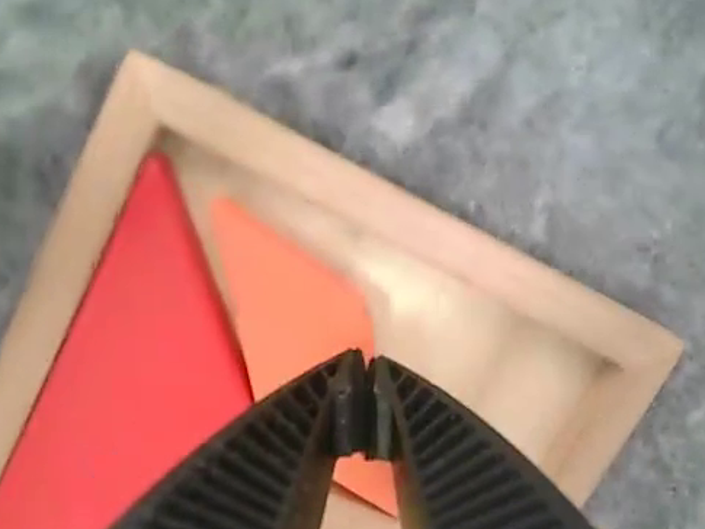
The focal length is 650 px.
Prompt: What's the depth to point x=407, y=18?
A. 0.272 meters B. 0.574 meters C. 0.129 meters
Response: C

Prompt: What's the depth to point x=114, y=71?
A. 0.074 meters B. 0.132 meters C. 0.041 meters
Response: B

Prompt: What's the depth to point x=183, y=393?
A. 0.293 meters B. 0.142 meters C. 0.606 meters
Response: B

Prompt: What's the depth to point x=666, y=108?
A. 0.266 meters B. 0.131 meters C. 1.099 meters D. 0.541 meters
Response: B

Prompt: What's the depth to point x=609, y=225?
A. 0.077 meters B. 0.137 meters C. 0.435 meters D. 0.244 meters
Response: B

